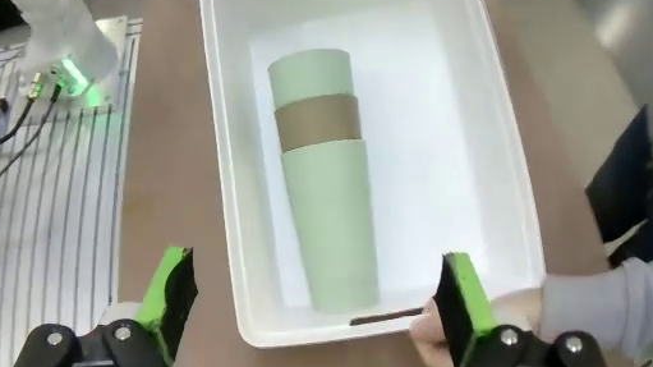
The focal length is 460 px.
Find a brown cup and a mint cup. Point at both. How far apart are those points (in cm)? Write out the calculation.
Brown cup: at (321, 119), depth ≈ 36.9 cm
Mint cup: at (327, 174), depth ≈ 36.4 cm
Gap in the image plane ≈ 4.4 cm
Depth gap = 36.9 − 36.4 = 0.5 cm
Straight-line distance = √(gap in the image plane² + depth gap²) = √(4.4² + 0.5²) = 4.4 cm
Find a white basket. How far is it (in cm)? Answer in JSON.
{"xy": [407, 14], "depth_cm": 42.6}
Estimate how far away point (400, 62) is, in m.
0.425
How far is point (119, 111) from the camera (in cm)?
82.4
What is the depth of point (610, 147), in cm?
152.0
